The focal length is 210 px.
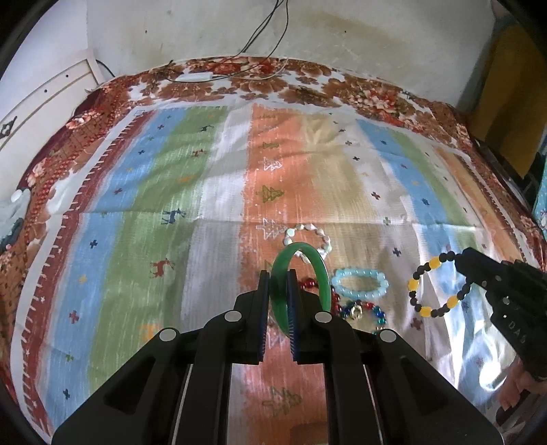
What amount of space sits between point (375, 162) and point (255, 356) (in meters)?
0.46

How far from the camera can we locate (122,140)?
38.6 cm

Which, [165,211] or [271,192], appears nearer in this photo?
[165,211]

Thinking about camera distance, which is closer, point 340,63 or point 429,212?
point 429,212

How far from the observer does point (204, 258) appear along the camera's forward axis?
9.68 inches

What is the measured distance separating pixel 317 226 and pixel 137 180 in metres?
0.32

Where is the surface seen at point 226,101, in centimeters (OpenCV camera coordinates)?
(-15.0, -36.3, 52.6)

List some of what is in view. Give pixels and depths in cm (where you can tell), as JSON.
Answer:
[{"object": "striped cloth", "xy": [154, 205], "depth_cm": 28.1}, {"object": "pale-blue bead bracelet", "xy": [357, 273]}, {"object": "white panel", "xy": [51, 92]}, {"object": "green bangle", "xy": [308, 252]}, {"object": "floral bedspread", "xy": [308, 82], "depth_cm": 65.6}, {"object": "multicolour bead bracelet", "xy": [369, 306]}]

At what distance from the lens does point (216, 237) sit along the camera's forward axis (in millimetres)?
268

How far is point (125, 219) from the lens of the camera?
259 millimetres

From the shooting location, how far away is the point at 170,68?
62.0 centimetres

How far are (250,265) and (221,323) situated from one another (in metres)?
0.18

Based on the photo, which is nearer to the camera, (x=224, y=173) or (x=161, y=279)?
(x=161, y=279)

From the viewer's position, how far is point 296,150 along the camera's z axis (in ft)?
1.33

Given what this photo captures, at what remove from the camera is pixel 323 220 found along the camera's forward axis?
30.6cm

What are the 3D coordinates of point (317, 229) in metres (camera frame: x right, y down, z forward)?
(0.056, 0.005, 0.294)

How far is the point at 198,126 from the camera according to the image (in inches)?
16.92

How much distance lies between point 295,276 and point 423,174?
52.0 cm
